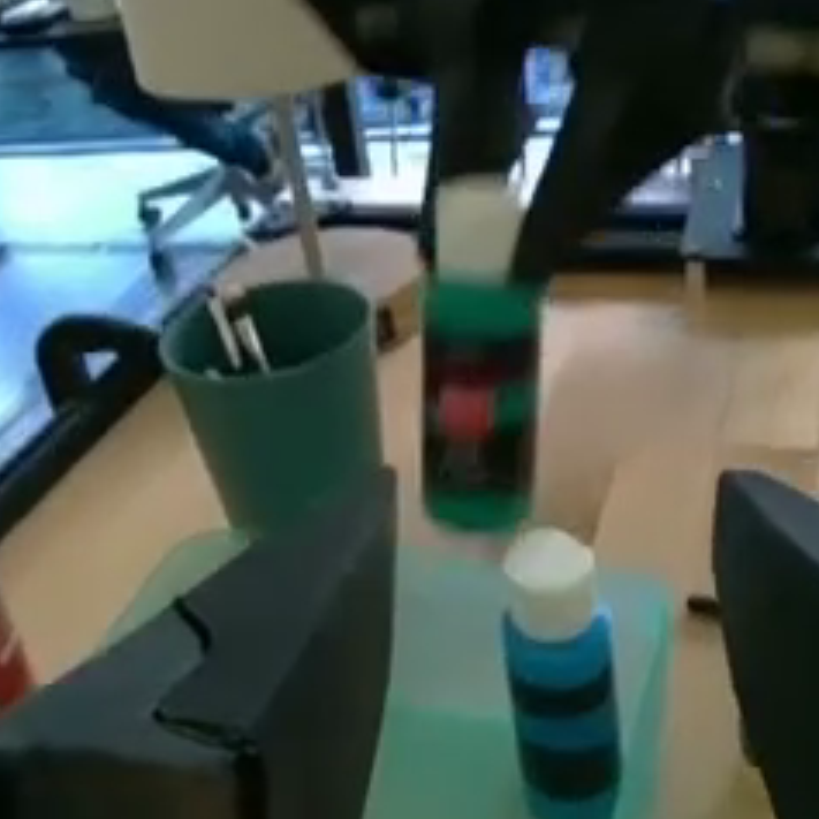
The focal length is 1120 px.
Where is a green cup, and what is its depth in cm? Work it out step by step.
Location: (288, 433)
Opposite edges: (196, 433), (375, 360)
Apparent size = √((375 − 196)² + (433 − 360)²) = 193 px
Real size ≈ 7.4 cm
Distance = focal length × real size / apparent size = 1120 × 7.4 / 193 = 42.9 cm
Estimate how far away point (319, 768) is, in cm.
7.3
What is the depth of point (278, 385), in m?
0.412
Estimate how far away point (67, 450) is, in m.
0.603
